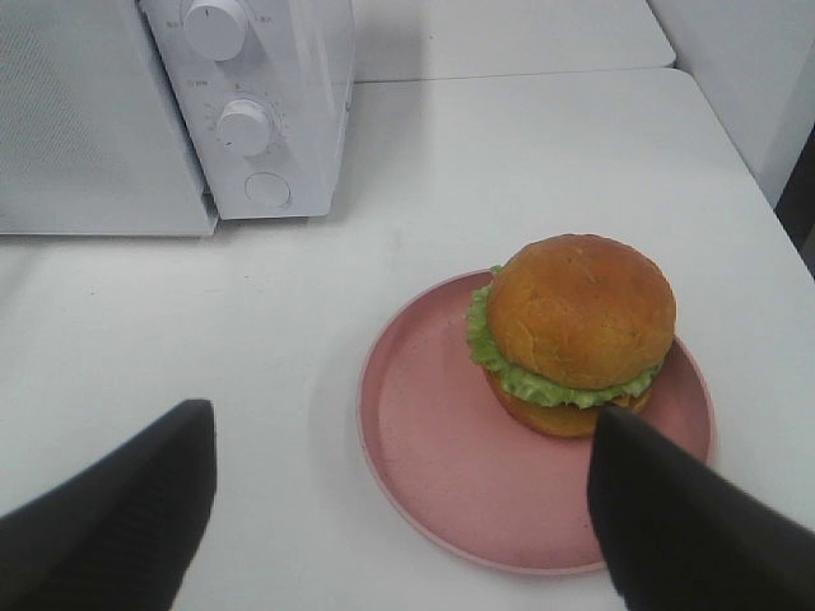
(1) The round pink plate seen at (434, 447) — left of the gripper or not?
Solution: No.
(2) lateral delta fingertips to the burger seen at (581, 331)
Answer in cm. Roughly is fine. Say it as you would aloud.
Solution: Right by nine centimetres.
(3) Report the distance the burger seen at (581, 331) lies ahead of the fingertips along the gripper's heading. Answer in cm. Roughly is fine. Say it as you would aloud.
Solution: Twenty centimetres.
